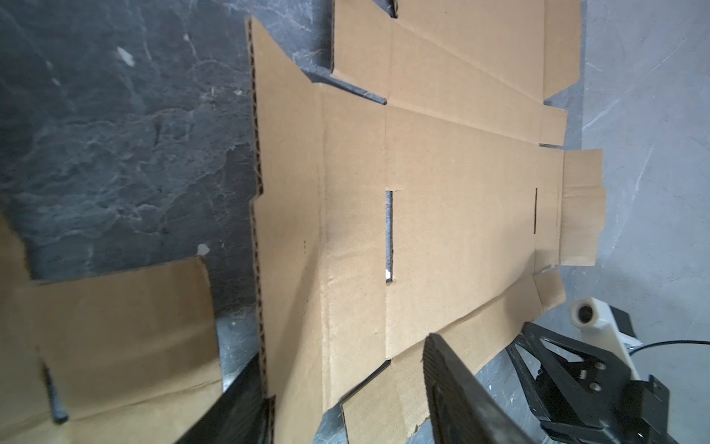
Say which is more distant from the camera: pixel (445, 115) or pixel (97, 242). Pixel (445, 115).
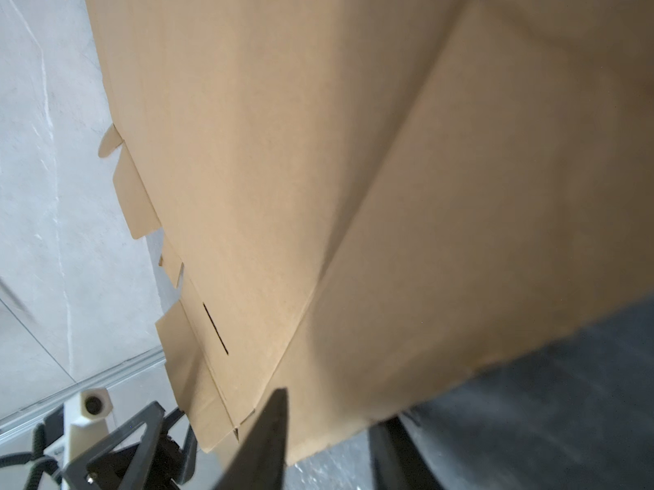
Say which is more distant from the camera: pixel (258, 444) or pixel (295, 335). Pixel (295, 335).
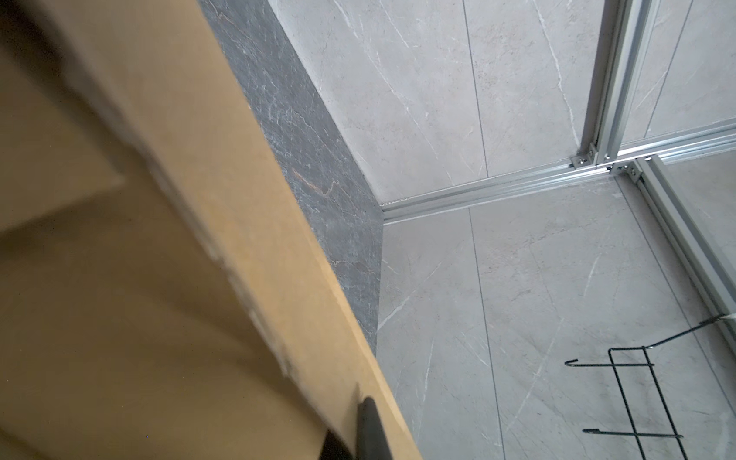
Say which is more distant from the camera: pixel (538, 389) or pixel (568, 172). Pixel (568, 172).
